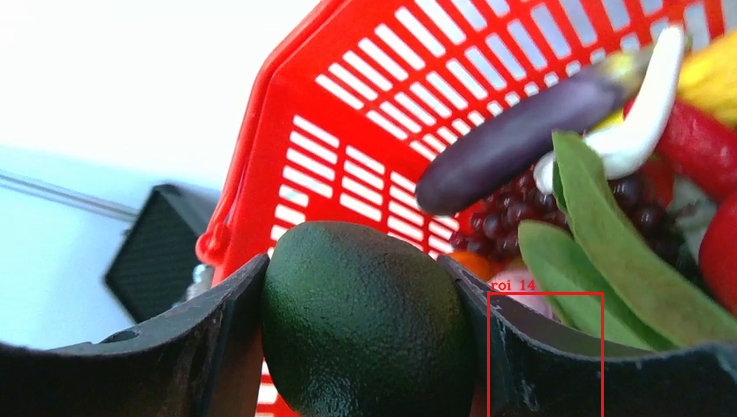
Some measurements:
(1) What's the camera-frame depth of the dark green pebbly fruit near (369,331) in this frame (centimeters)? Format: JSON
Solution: {"answer_cm": 9.1}
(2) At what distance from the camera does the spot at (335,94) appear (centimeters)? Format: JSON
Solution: {"answer_cm": 29.1}
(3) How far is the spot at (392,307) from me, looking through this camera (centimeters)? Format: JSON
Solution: {"answer_cm": 9.5}
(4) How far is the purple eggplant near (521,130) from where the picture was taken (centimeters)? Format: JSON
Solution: {"answer_cm": 25.3}
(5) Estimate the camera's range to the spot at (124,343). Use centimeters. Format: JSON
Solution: {"answer_cm": 6.5}
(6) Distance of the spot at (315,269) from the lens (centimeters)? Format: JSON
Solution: {"answer_cm": 10.5}
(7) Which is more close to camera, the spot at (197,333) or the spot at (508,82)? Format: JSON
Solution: {"answer": "spot at (197,333)"}
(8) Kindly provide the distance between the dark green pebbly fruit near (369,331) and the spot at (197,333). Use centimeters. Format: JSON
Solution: {"answer_cm": 3.9}
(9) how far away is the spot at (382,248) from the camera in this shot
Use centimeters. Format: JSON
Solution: {"answer_cm": 11.0}
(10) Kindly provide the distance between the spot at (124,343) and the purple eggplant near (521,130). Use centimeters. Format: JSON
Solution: {"answer_cm": 25.0}
